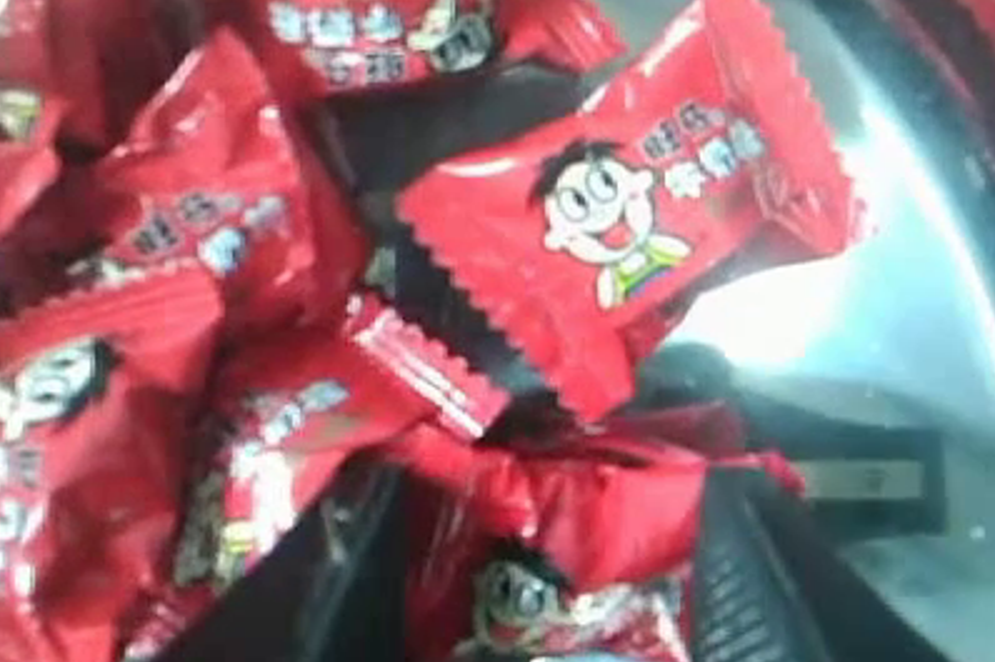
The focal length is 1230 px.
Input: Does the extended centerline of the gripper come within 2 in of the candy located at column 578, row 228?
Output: Yes
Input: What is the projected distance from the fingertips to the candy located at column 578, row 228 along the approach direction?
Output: 0.017 m in the pointing direction.
